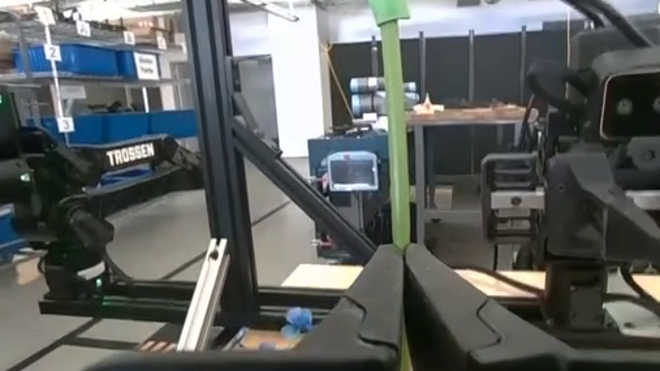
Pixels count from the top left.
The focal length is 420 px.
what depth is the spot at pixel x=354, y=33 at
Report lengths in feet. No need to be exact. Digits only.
17

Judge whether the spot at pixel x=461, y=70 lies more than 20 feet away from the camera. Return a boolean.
false

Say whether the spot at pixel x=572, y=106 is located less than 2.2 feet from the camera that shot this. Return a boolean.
true

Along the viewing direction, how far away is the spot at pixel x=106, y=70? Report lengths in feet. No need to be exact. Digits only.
11

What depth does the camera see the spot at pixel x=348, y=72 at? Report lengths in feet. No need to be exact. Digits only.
15

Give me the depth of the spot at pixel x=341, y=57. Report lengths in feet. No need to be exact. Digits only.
15

